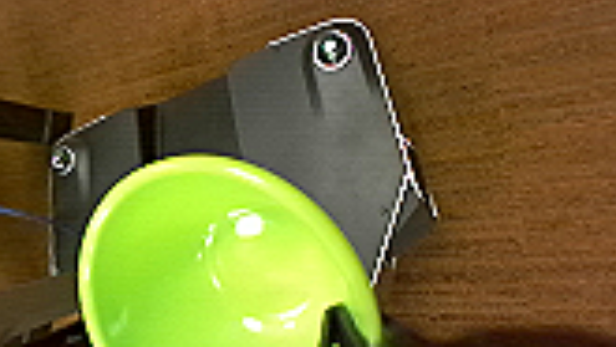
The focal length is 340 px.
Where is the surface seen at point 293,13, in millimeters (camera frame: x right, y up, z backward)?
(-35, 373, -778)

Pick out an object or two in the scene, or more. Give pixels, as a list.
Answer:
- yellow-green bowl (218,259)

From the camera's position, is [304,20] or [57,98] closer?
[304,20]

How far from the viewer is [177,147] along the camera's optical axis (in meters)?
0.601

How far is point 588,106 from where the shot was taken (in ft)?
1.971

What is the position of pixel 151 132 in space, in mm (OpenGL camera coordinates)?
(-287, 76, -616)

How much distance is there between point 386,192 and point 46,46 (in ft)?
3.953

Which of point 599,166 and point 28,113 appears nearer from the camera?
point 599,166

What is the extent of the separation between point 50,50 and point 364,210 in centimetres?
116.9

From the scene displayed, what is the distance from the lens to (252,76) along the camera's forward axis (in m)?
0.511

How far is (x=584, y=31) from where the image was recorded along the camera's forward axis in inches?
23.86

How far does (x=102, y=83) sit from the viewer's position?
97.4 centimetres

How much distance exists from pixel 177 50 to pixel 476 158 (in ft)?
2.520

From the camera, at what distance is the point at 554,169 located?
612mm

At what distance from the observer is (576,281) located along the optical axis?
602 mm

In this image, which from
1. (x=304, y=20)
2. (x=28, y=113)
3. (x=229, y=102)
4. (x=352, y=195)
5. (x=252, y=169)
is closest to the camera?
(x=252, y=169)

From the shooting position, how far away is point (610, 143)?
588 mm

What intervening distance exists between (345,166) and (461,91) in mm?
357
